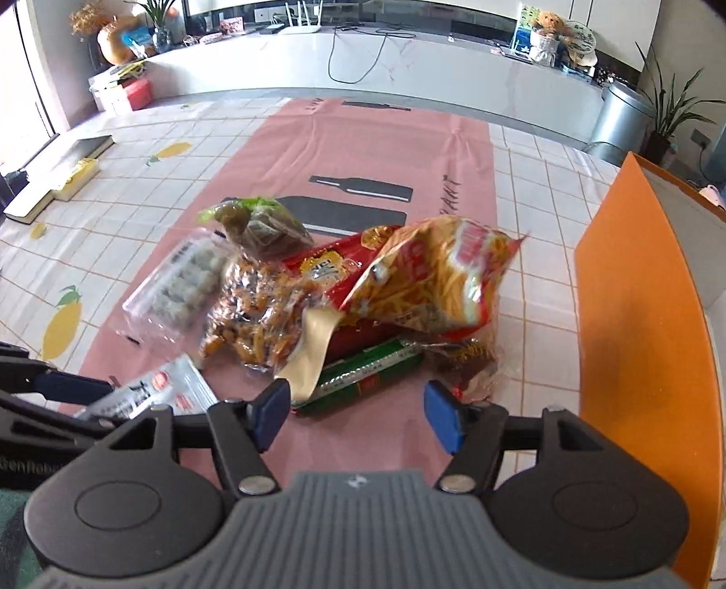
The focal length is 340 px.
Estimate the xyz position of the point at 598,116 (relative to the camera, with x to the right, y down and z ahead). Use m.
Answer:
(1.127, -0.864, 1.175)

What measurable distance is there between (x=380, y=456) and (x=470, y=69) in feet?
5.432

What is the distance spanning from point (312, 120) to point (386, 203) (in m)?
0.203

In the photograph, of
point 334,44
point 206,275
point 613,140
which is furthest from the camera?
point 334,44

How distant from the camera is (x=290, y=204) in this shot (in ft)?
1.002

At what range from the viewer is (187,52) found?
4.524ft

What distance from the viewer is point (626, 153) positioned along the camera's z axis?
1132 mm

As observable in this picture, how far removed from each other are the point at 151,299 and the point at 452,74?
1.621 meters

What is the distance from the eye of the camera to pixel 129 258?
268 mm

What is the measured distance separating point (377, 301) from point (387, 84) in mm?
1638

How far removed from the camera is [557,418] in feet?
0.251

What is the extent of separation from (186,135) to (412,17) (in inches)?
64.64

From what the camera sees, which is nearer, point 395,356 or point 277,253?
point 395,356

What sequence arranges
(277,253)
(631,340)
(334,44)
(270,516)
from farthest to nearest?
1. (334,44)
2. (277,253)
3. (631,340)
4. (270,516)

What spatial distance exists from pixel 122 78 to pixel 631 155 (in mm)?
2339

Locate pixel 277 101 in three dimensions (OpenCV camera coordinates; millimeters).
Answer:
(-133, -304, 463)

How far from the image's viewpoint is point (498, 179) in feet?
1.122

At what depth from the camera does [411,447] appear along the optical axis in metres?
0.183

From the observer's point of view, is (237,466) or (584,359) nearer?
(237,466)

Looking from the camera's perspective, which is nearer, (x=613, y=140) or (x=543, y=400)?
(x=543, y=400)

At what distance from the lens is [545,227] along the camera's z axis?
0.987 ft

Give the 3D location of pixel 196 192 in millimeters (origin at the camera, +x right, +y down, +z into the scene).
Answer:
(-177, -111, 323)

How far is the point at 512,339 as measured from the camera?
0.746 feet
